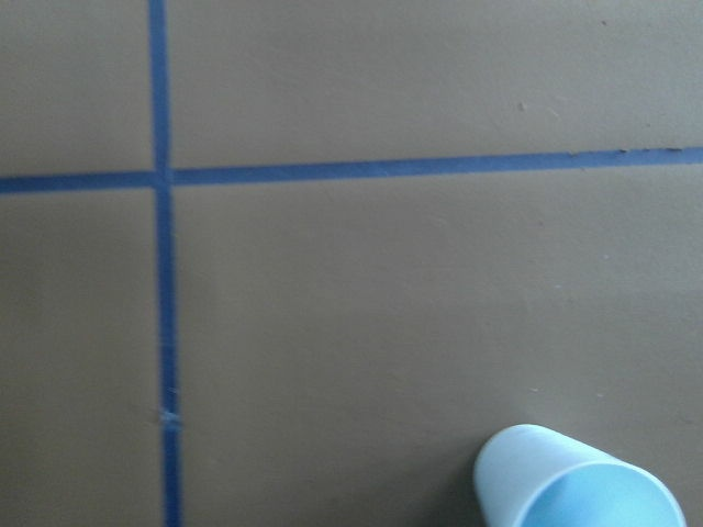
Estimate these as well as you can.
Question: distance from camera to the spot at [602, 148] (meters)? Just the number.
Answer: 0.300

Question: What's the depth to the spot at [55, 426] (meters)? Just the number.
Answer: 0.276

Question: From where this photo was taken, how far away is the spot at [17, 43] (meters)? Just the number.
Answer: 0.278

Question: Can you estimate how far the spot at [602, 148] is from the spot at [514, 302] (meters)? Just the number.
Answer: 0.105

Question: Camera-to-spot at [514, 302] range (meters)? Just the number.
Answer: 0.295

